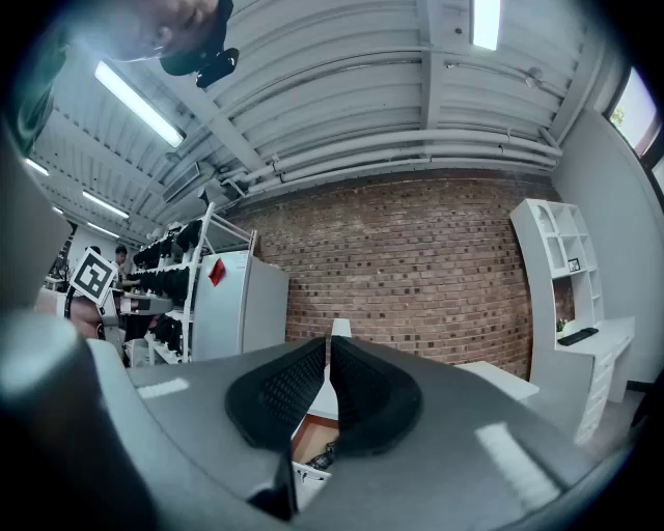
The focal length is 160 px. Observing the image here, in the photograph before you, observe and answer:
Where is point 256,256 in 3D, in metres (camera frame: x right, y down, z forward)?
(-0.829, -0.022, 1.698)

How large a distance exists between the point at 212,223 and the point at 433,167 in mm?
2252

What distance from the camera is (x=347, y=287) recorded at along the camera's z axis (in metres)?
1.281

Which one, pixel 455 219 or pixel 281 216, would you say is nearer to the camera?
pixel 455 219

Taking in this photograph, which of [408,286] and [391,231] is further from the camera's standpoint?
[391,231]

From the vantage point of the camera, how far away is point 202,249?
3.809 feet

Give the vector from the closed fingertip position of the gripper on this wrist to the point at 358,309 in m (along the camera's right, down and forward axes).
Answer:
(0.238, 0.352, 1.094)

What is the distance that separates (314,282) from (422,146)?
1576 mm

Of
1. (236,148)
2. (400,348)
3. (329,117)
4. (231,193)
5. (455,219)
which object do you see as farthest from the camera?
(231,193)

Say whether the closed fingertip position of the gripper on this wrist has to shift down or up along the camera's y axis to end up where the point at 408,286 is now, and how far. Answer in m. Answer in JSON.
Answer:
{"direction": "down", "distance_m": 0.165}

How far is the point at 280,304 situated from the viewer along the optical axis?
4.058 ft

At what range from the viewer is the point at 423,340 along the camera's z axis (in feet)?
3.215

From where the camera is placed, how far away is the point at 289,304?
1399mm

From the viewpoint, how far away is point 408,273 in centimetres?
115.7

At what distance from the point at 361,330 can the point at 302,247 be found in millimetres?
930

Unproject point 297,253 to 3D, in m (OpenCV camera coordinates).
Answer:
(-0.317, -0.050, 1.527)

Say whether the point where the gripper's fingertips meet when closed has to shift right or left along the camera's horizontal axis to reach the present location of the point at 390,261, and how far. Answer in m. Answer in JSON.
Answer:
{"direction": "right", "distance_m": 0.506}

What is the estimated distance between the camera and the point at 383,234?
1308mm

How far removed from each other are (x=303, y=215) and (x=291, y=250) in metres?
0.409

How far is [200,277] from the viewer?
1.013 meters

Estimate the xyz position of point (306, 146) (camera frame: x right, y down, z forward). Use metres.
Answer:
(-0.261, -1.286, 1.571)

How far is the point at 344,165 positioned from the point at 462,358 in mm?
1908

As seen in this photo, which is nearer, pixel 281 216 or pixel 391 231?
pixel 391 231

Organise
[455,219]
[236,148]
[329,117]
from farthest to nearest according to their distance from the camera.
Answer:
[236,148]
[329,117]
[455,219]

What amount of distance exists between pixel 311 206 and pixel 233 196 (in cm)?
118.2

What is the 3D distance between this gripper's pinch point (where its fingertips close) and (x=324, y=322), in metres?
1.246

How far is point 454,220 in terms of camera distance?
1.132 meters
